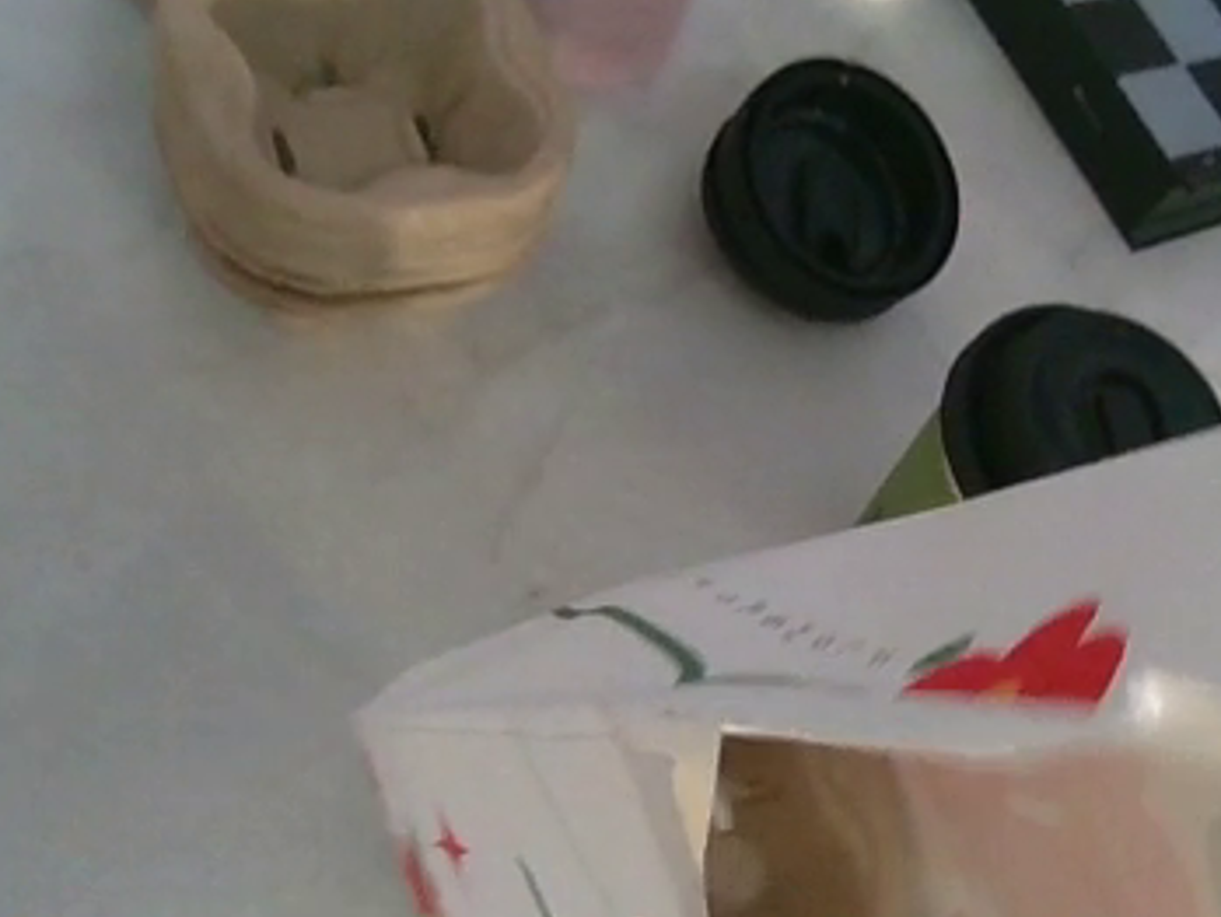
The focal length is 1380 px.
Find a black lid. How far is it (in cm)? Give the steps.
Position in the image: (830, 190)
Edges: (745, 106), (923, 284)
Size in pixels = sqrt((923 - 745)^2 + (284 - 106)^2) = 252 px
True size ≈ 8.6 cm
Distance = focal length * true size / size in pixels = 1380 * 8.6 / 252 = 47.1 cm
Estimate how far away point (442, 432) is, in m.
0.435
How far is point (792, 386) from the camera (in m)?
0.488
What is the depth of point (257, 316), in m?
0.429
